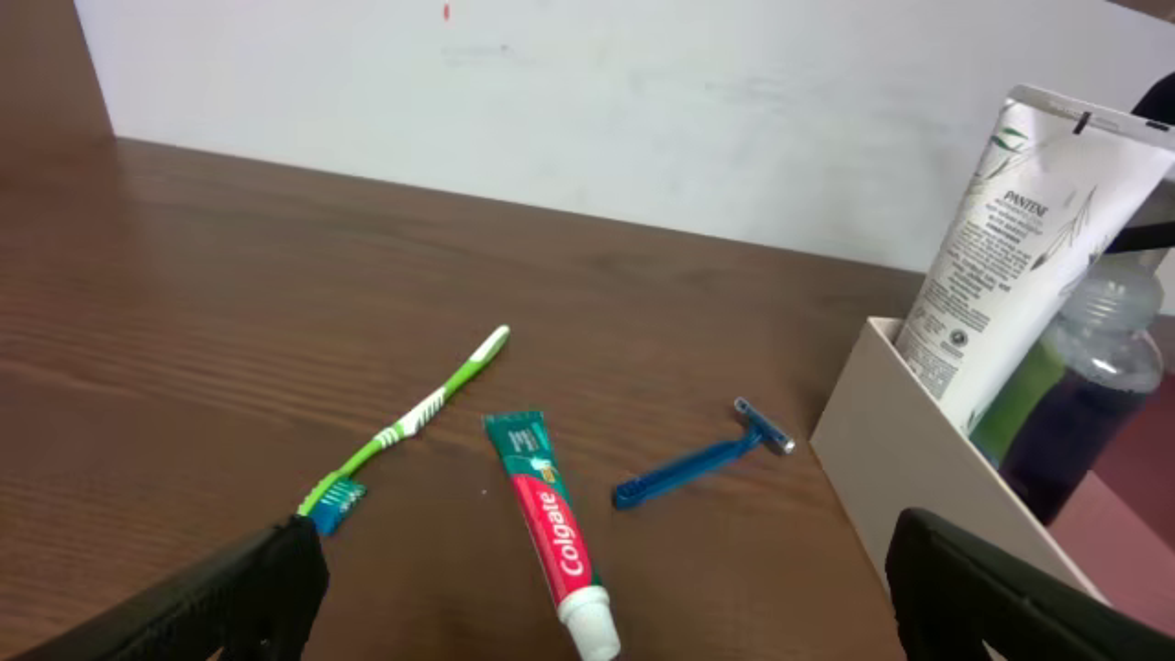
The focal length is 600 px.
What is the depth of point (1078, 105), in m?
0.232
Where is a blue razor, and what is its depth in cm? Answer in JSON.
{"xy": [671, 476], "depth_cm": 31.9}
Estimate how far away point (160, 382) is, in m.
0.332
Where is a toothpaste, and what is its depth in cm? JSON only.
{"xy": [516, 430], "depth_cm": 32.4}
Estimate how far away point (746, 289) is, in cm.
52.6
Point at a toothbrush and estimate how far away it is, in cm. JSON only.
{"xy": [336, 494], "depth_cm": 27.7}
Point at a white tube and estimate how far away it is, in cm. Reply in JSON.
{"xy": [1074, 164], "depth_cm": 23.2}
